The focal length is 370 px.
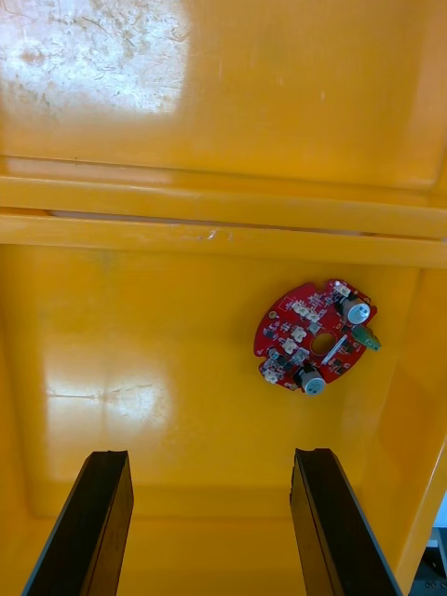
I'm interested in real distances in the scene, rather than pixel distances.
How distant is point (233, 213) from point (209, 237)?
0.016 meters

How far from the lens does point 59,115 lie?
0.217 m

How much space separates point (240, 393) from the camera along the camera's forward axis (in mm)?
292

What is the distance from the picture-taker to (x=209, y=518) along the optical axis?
0.339m

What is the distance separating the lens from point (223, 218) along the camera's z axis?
0.179m

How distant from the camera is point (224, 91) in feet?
0.711

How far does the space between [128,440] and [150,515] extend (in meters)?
0.090

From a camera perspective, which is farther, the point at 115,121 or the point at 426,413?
the point at 426,413

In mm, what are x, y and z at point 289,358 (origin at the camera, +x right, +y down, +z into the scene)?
(55, 52, 269)

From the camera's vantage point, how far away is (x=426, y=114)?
0.226 metres

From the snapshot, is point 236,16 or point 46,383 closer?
point 236,16

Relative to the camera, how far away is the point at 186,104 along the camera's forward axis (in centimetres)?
21.8

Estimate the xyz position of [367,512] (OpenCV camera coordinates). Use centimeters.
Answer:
(13.7, 20.0, 32.3)

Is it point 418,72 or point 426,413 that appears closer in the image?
point 418,72

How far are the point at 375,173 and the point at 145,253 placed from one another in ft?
0.527

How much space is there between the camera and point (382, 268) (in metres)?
0.260

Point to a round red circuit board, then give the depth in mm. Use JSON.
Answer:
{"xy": [315, 337], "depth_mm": 265}

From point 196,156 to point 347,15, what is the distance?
116 mm
